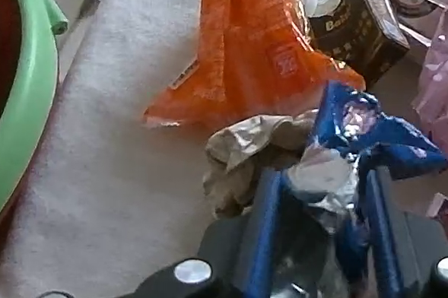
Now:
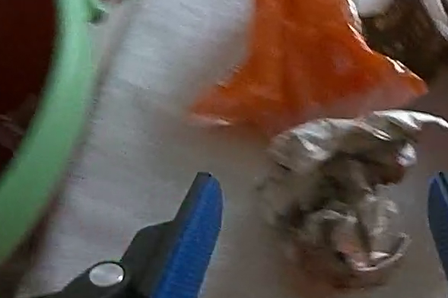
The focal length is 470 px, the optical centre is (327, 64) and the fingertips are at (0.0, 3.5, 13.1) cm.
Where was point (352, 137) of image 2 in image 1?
[283, 131]
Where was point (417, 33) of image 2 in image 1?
[363, 32]
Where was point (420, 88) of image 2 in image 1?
[360, 85]
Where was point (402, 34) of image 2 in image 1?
[351, 34]
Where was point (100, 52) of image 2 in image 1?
[63, 60]
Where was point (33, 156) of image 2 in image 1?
out of view
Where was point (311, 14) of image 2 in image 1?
[255, 17]
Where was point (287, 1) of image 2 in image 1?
[232, 7]
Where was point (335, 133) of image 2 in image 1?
[264, 127]
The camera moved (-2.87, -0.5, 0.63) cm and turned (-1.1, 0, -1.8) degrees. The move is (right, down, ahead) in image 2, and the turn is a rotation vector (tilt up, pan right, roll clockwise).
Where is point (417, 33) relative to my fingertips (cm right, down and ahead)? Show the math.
Same point in image 1: (363, 32)
Lens distortion: small
With the camera's turn undone = (363, 32) rotated by (1.1, 0, 1.8) degrees = (364, 24)
Shift in x = 364 - 417 = -53 px
Pixels from centre = 364 - 327 = 37 px
Depth = (focal length * move right - pixels from centre * move ahead) / shift = (470 * (-2.87) - 37 * 0.63) / (-53) = (-1348.9 - 23.31) / (-53) = -1372.21 / (-53) = 25.9 cm
Right of the camera = (x - centre x) * depth / focal length = (417 - 327) * 25.9 / 470 = 5.0 cm
Down from the camera = (y - centre y) * depth / focal length = (33 - 64) * 25.9 / 470 = -1.7 cm
From the fingertips = (right, down, depth) - fingertips = (5.0, -1.7, 25.9) - (0.0, 3.5, 13.1) = (5.0, -5.2, 12.8) cm
Between the fingers? no
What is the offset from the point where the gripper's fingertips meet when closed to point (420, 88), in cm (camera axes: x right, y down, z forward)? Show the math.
Same point in image 1: (360, 85)
Lens distortion: small
With the camera's turn undone = (360, 85) rotated by (1.1, 0, 1.8) degrees = (359, 77)
Shift in x = 359 - 420 = -61 px
Pixels from centre = 359 - 327 = 32 px
Depth = (focal length * move right - pixels from centre * move ahead) / shift = (470 * (-2.87) - 32 * 0.63) / (-61) = (-1348.9 - 20.16) / (-61) = -1369.06 / (-61) = 22.4 cm
Right of the camera ~ 4.6 cm
Down from the camera ~ 1.2 cm
From the fingertips = (right, down, depth) - fingertips = (4.6, 1.2, 22.4) - (0.0, 3.5, 13.1) = (4.6, -2.3, 9.3) cm
Between the fingers? no
